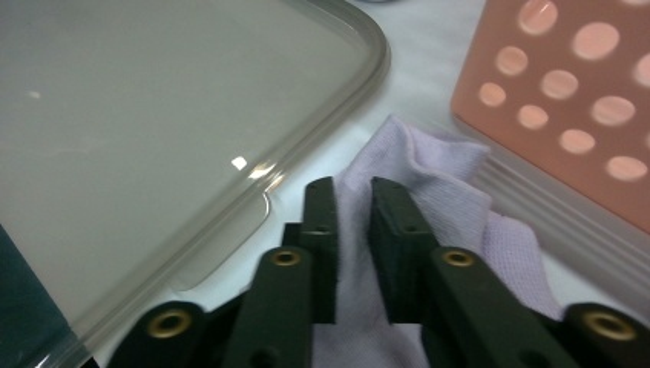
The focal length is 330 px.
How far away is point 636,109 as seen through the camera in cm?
8.7

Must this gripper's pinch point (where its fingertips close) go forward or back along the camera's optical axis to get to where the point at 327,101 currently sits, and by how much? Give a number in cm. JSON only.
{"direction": "forward", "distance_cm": 3.0}

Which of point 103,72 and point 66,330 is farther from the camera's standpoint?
point 103,72

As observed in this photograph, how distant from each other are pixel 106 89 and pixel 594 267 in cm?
20.5

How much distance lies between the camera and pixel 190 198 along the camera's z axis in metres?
0.124

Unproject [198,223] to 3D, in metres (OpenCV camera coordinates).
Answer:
(-0.045, 0.014, 0.119)

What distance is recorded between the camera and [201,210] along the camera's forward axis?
0.398ft

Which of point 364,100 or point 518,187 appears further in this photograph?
point 364,100

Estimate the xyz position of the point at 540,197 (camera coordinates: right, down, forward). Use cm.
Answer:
(7.9, 0.5, 12.1)

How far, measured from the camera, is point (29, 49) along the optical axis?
0.537ft

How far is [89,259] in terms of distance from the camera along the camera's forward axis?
0.114 m

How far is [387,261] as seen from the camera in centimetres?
7.8

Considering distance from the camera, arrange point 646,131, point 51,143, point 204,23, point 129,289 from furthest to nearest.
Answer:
point 204,23
point 51,143
point 129,289
point 646,131

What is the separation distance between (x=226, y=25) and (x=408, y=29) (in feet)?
0.299

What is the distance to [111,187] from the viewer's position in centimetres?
12.7

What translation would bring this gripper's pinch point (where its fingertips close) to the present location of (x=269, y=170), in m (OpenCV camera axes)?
(-0.030, -0.011, 0.016)

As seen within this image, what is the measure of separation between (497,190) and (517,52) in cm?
4.9

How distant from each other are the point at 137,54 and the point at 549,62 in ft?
0.558

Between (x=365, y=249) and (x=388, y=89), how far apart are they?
8.1cm

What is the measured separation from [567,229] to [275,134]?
0.370 feet

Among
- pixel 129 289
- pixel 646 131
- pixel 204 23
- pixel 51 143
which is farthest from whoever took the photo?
pixel 204 23

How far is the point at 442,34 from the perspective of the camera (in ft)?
0.528

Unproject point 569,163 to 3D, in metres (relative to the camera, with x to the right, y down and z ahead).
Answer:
(0.083, -0.007, 0.112)

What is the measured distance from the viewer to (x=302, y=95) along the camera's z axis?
144 millimetres

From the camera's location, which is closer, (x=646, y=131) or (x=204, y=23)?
(x=646, y=131)

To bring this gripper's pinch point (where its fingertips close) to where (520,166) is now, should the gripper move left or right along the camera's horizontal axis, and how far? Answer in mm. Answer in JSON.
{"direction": "right", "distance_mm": 66}

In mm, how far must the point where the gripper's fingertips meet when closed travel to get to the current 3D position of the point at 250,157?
45
